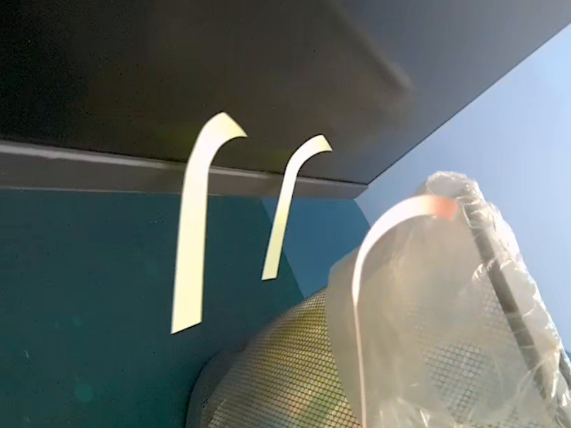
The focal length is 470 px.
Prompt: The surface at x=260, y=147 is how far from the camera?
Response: Roughly 202 millimetres.

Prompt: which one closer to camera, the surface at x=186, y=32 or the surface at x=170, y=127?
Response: The surface at x=186, y=32.

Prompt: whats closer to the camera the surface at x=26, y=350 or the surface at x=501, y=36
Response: The surface at x=501, y=36.

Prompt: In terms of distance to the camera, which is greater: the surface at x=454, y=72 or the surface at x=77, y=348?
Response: The surface at x=77, y=348.

